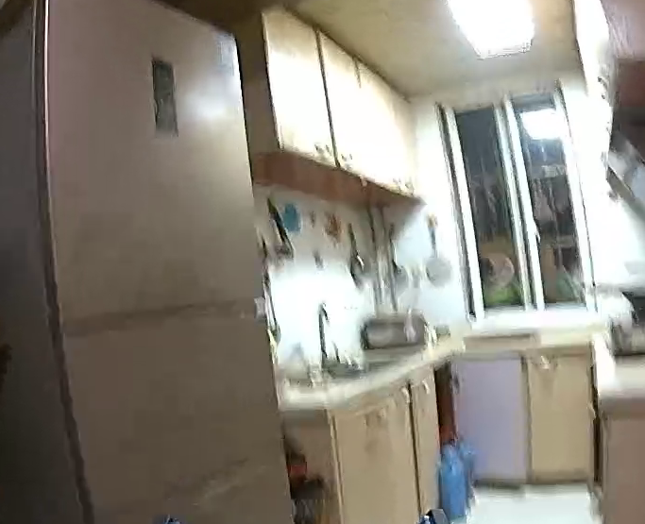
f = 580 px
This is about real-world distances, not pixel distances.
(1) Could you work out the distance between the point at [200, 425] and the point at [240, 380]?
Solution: 0.16 metres
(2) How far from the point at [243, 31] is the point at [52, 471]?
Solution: 1.73 metres
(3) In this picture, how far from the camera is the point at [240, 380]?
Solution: 1.24 metres
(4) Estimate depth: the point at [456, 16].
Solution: 2.47 metres
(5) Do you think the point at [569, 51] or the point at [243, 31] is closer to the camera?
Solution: the point at [243, 31]
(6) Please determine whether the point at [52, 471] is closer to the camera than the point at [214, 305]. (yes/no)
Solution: yes
